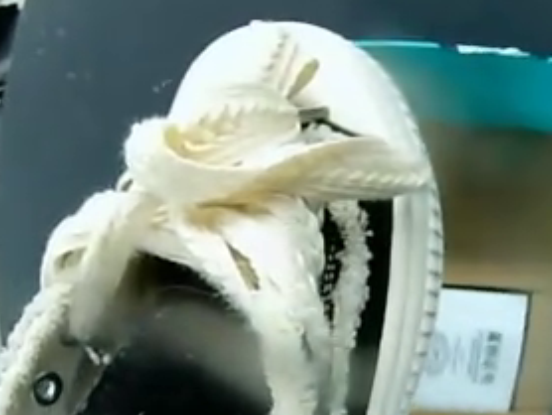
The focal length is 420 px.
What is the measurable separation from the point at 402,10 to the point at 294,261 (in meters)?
0.336

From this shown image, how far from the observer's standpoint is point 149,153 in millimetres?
91

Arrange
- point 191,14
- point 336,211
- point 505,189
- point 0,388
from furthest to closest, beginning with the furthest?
point 191,14
point 505,189
point 336,211
point 0,388

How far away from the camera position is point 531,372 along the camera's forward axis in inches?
11.74

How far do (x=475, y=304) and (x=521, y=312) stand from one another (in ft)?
0.140

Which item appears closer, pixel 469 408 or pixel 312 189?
pixel 312 189

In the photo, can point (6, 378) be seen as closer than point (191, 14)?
Yes

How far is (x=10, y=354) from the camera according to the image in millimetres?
82

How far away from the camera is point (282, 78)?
114mm

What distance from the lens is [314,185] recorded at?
0.094 meters

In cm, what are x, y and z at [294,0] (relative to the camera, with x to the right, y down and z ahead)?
(1.2, -19.8, 36.5)

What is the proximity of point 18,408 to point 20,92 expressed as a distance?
50.7 cm

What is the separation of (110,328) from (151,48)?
0.376m

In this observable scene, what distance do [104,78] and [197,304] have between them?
0.396 meters

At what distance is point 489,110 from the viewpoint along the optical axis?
27.2 centimetres

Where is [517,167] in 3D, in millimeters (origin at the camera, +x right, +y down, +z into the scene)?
(196, -41, 308)

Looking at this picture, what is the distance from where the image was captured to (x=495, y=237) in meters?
0.313

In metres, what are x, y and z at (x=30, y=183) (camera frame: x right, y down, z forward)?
(-0.295, -0.043, 0.447)

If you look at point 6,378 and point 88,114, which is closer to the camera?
point 6,378

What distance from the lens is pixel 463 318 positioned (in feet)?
1.050

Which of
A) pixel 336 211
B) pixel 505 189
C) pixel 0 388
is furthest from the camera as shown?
pixel 505 189

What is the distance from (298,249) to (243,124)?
1.33 inches

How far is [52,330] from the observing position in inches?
3.36
